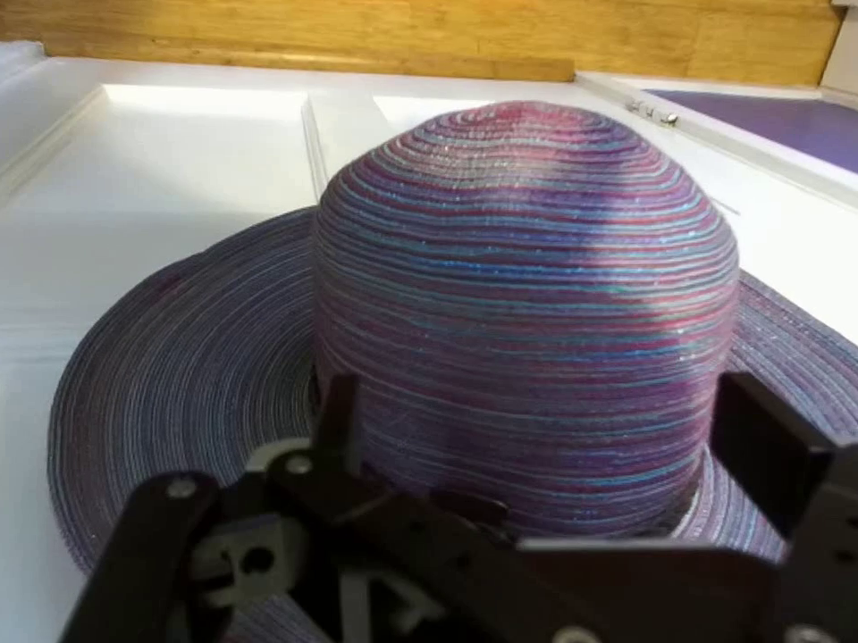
### What's the range from the camera to the striped crown?
Roughly 19.7 cm.

### Before the grasp: does the striped crown fit within a 36 cm grip aperture? True or false?
true

